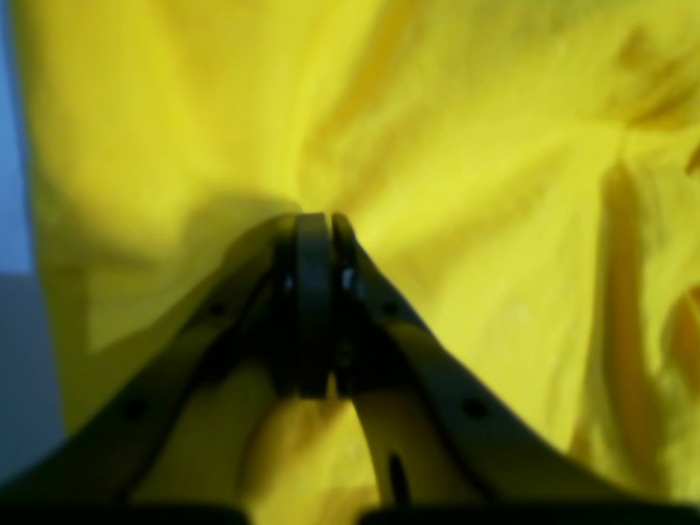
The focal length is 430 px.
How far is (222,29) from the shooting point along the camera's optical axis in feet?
0.334

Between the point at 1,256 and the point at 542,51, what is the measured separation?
0.158 metres

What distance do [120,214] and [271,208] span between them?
38mm

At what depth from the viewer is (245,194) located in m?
0.114

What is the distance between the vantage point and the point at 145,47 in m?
0.095

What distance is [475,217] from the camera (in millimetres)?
141

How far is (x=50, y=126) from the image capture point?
3.46 inches

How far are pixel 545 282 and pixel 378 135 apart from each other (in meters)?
0.076

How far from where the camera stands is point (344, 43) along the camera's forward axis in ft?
0.388

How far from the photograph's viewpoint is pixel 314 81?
116mm

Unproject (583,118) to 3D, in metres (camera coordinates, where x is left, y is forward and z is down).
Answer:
(-0.079, 0.155, -0.049)

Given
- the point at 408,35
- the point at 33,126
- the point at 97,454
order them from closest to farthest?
1. the point at 97,454
2. the point at 33,126
3. the point at 408,35

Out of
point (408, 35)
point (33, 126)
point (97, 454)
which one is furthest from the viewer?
point (408, 35)

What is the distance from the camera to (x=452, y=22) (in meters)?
0.128

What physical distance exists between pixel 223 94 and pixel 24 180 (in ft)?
0.163

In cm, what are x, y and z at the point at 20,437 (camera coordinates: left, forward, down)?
(7.7, 9.3, 4.1)

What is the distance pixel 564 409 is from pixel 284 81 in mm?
143

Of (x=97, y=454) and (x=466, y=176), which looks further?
(x=466, y=176)

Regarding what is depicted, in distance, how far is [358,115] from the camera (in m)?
0.124

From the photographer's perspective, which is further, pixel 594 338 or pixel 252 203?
pixel 594 338

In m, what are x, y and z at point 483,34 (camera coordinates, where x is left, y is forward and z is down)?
(-0.039, 0.131, -0.067)

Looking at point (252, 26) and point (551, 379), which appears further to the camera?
point (551, 379)
